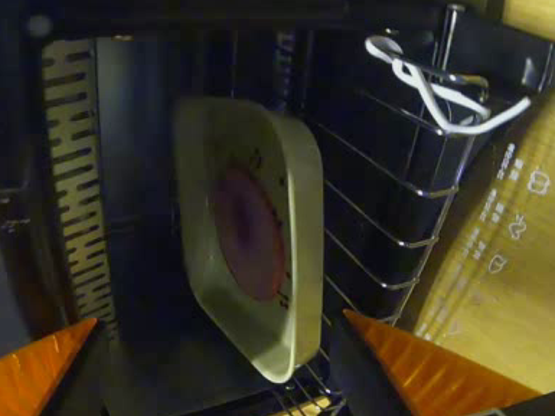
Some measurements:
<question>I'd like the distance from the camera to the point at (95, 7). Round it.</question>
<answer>Roughly 3 inches</answer>
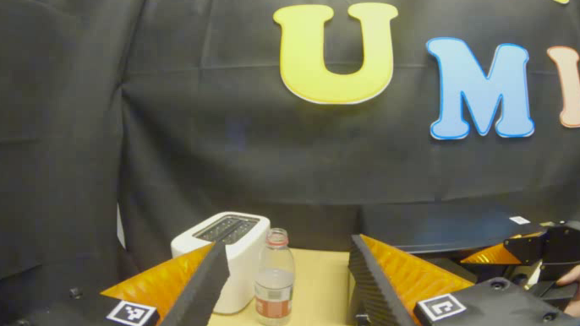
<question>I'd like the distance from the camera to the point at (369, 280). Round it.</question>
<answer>Roughly 5 inches</answer>
